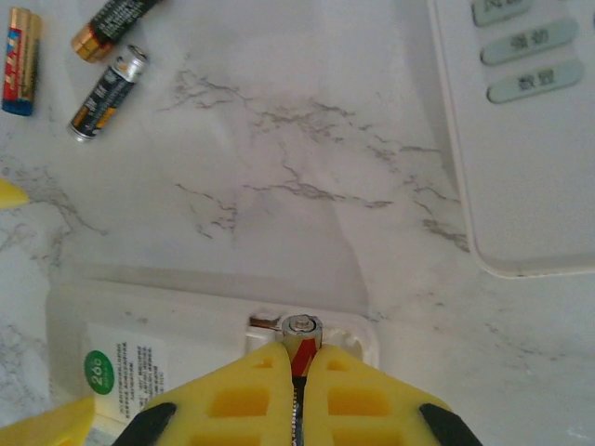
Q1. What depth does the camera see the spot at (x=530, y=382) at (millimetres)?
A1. 89 mm.

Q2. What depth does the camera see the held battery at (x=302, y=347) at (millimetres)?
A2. 85 mm.

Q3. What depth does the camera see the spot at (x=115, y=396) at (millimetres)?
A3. 123 mm.

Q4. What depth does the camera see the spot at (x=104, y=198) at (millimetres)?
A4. 146 mm.

